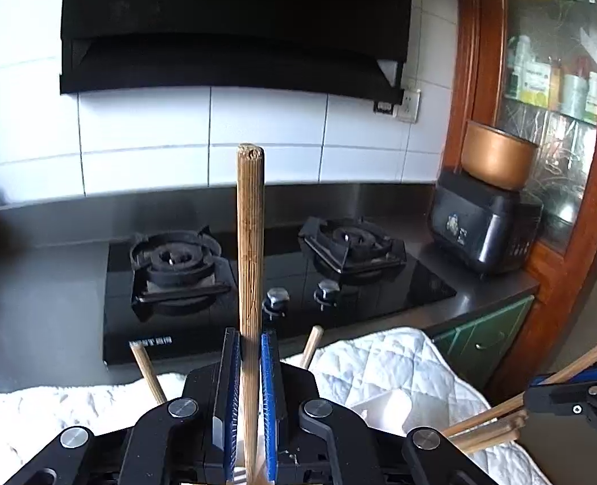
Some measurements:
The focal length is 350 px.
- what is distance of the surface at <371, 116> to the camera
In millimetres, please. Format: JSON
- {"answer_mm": 1011}
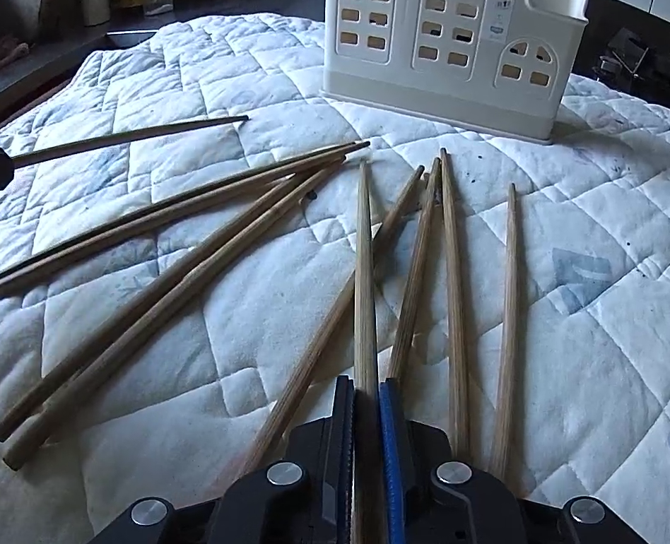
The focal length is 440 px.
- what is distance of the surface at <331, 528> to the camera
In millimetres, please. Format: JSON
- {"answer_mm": 63}
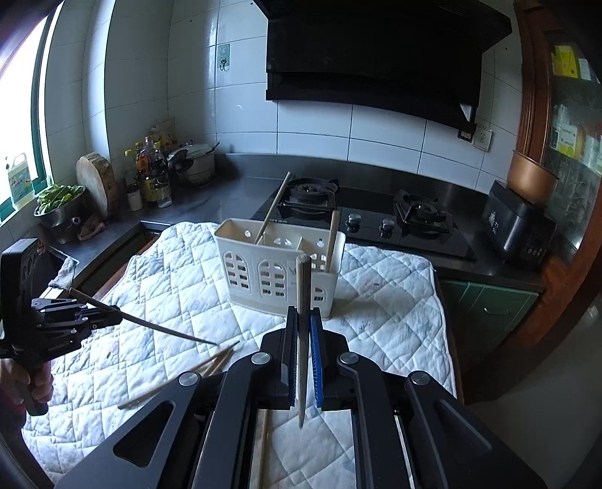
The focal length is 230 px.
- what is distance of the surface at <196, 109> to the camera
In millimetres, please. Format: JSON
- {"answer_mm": 934}
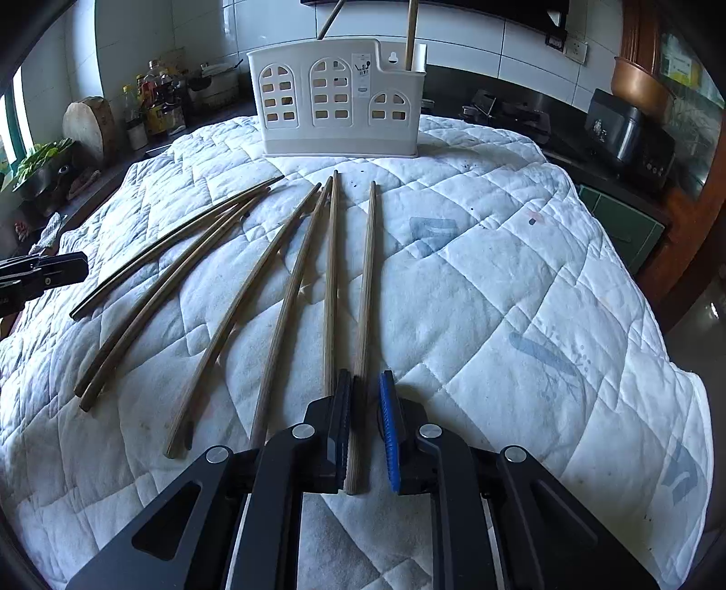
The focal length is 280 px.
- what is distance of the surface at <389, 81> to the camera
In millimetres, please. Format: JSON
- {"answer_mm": 213}
